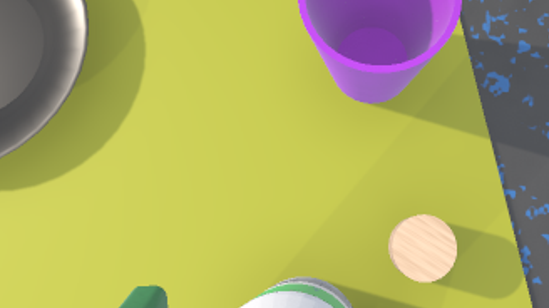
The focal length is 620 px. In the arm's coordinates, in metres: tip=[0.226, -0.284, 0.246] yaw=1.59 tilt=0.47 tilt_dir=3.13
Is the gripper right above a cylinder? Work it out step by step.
Cylinder: at (422, 248)
Where the gripper would land: (356, 260)
Offset right in the picture ~ 0.033 m
Offset up in the picture ~ 0.006 m
Picture right, in the arm's axes = (cos(yaw), sin(yaw)) = (cos(1.59), sin(1.59)) = (-0.019, 1.000)
Picture up, in the arm's axes = (-sin(yaw), cos(yaw)) = (-1.000, -0.019)
Move = offset right * picture right + offset up * picture up = 0.033 * (-0.019, 1.000) + 0.006 * (-1.000, -0.019) = (-0.007, 0.033) m
New position = tip + move = (0.226, -0.284) + (-0.007, 0.033) = (0.219, -0.251) m
Distance to move = sqrt((-0.007)**2 + 0.033**2) = 0.034 m
Lined up (within 0.02 m)? 0.034 >= 0.02, so no
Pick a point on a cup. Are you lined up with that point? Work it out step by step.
Cup: at (378, 6)
Where the gripper would land: (356, 260)
Offset right in the picture ~ 0.016 m
Offset up in the picture ~ 0.134 m
Picture right, in the arm's axes = (cos(yaw), sin(yaw)) = (cos(1.59), sin(1.59)) = (-0.019, 1.000)
Picture up, in the arm's axes = (-sin(yaw), cos(yaw)) = (-1.000, -0.019)
Move = offset right * picture right + offset up * picture up = 0.016 * (-0.019, 1.000) + 0.134 * (-1.000, -0.019) = (-0.134, 0.013) m
New position = tip + move = (0.226, -0.284) + (-0.134, 0.013) = (0.092, -0.271) m
Distance to move = sqrt((-0.134)**2 + 0.013**2) = 0.135 m
Lined up (within 0.02 m)? 0.135 >= 0.02, so no
